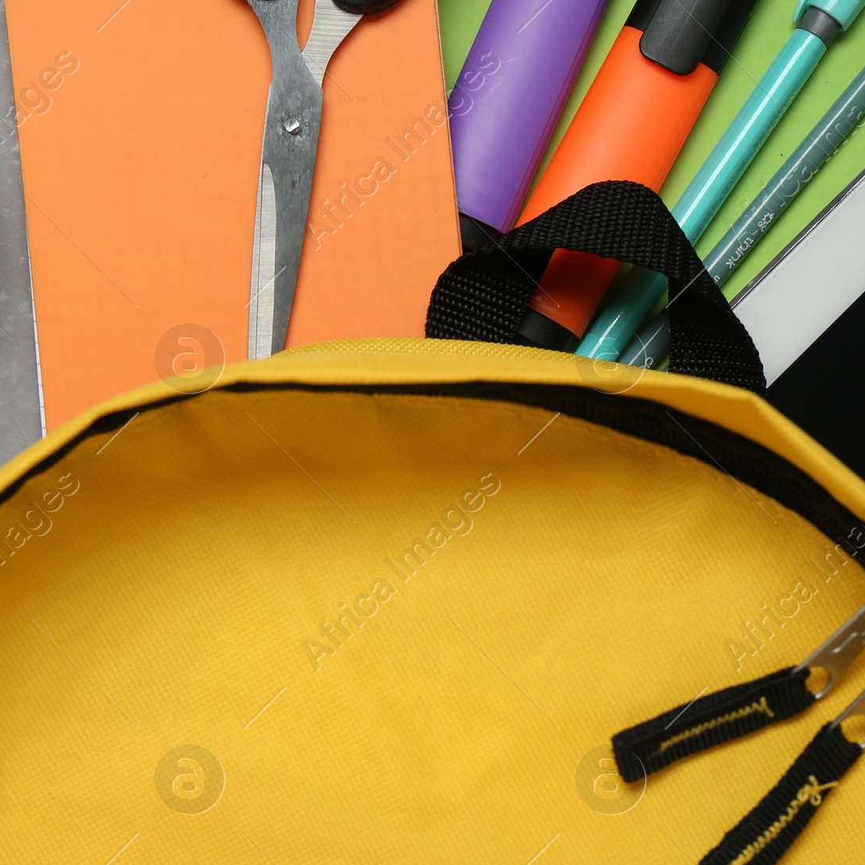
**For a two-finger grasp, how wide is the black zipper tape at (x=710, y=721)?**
11 mm.

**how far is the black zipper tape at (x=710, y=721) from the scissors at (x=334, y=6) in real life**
188 mm.

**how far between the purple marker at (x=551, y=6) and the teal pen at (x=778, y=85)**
57 mm.

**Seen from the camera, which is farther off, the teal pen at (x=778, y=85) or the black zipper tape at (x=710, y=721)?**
The teal pen.

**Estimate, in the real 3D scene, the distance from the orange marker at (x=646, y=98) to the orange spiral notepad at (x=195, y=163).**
106 mm.

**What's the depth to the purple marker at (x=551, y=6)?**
401 mm.

